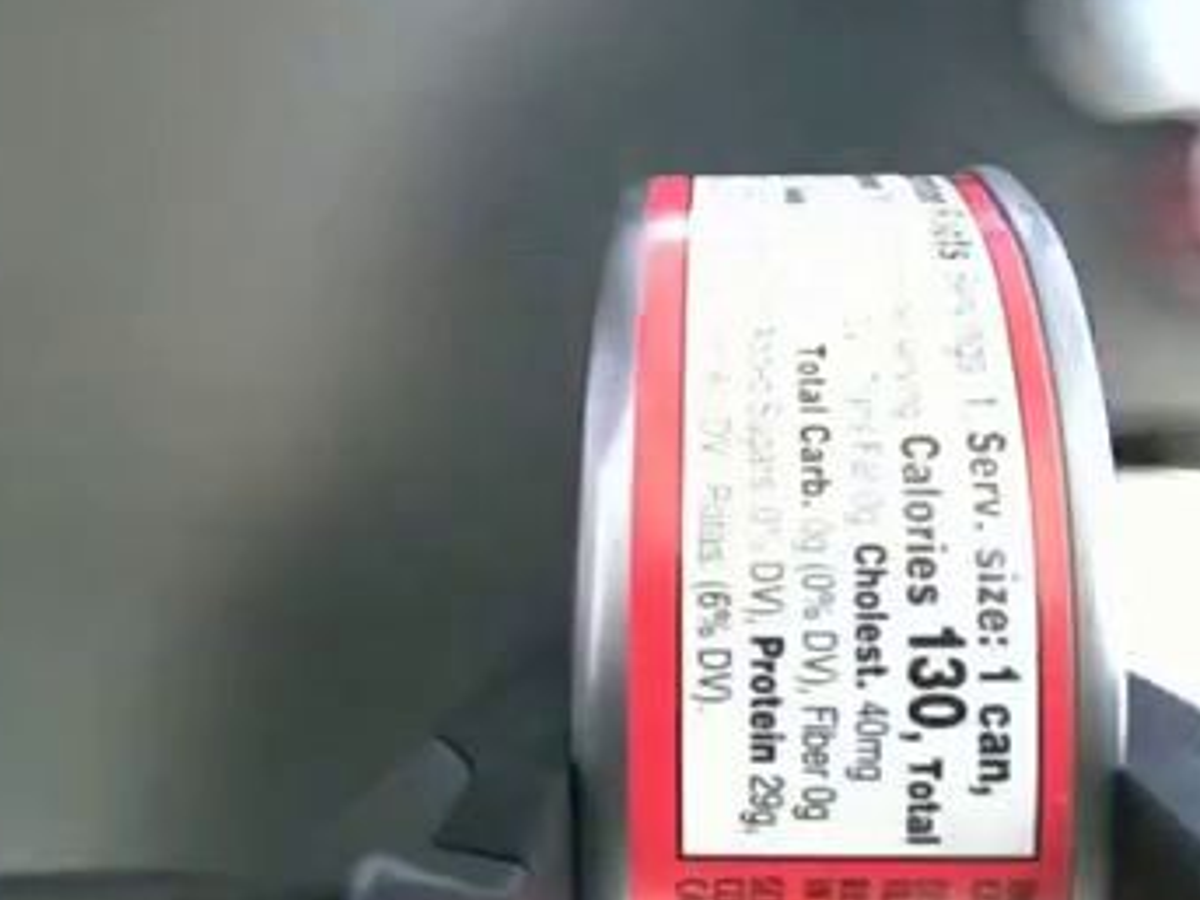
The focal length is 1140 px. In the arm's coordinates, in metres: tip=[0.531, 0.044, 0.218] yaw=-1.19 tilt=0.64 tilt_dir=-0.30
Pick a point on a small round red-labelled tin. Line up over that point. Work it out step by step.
Small round red-labelled tin: at (834, 569)
Where the gripper would land: (399, 602)
Gap right in the picture ≈ -0.020 m, ignoring height (the point only appears right of the landing spot because of the viewpoint)
Gap up in the picture ≈ 0.006 m
Picture right, in the arm's axes = (cos(yaw), sin(yaw)) = (cos(-1.19), sin(-1.19)) = (0.372, -0.928)
Picture up, in the arm's axes = (-sin(yaw), cos(yaw)) = (0.928, 0.372)
Move = gap right × picture right + gap up × picture up = -0.020 × (0.372, -0.928) + 0.006 × (0.928, 0.372) = (-0.002, 0.021) m
Target = tip + move = (0.531, 0.044) + (-0.002, 0.021) = (0.529, 0.065) m
Length of the move = √((-0.002)² + 0.021²) = 0.021 m
Lined up before moving (within 0.02 m)? 0.021 ≥ 0.02, so no
